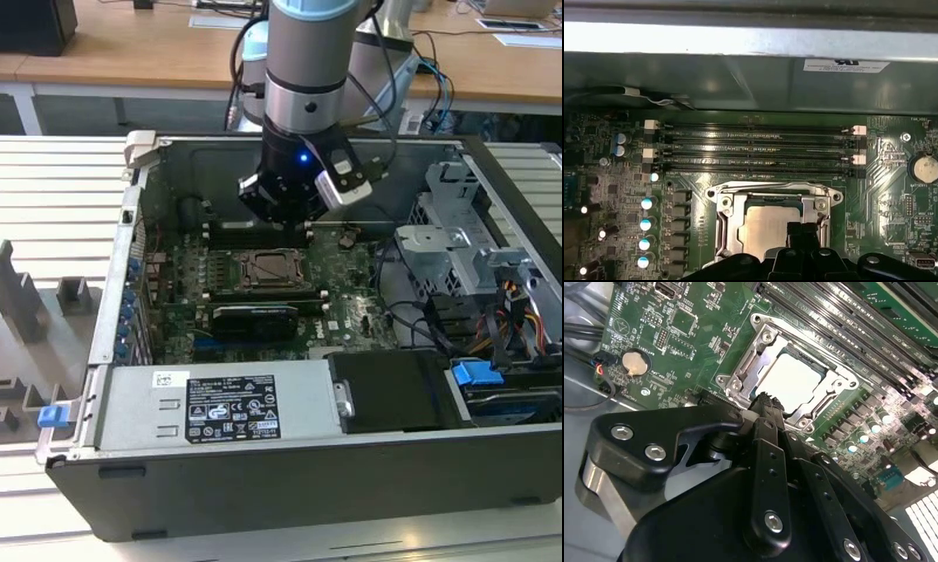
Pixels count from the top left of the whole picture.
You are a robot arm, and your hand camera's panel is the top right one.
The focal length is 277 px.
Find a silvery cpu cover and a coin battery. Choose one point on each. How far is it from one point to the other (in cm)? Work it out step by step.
Silvery cpu cover: at (725, 226), depth ≈ 19.9 cm
Coin battery: at (925, 166), depth ≈ 20.2 cm
Difference across the image ≈ 15.3 cm
Depth difference = 20.2 − 19.9 = 0.3 cm
Distance = √(difference across the image² + depth difference²) = √(15.3² + 0.3²) = 15.3 cm
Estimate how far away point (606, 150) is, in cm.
20.8
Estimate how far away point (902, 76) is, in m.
0.115
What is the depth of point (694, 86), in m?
0.158
